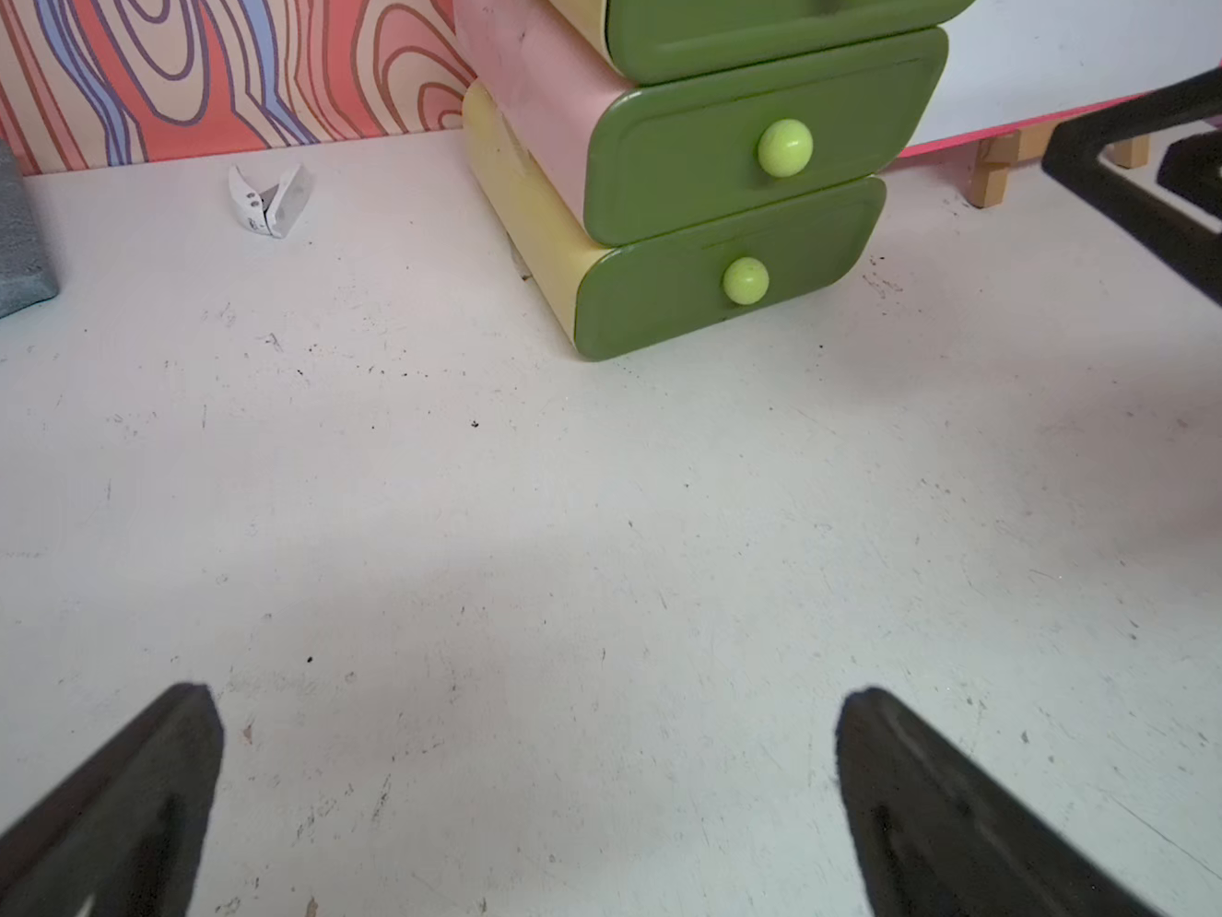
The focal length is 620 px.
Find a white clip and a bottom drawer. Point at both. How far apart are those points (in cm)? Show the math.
White clip: at (272, 211), depth ≈ 41.0 cm
Bottom drawer: at (628, 296), depth ≈ 31.9 cm
Offset in the image plane ≈ 23.2 cm
Depth offset = 41.0 - 31.9 = 9.1 cm
Distance = √(offset in the image plane² + depth offset²) = √(23.2² + 9.1²) = 24.9 cm
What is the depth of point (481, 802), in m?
0.224
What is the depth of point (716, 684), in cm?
25.0
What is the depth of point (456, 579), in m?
0.276
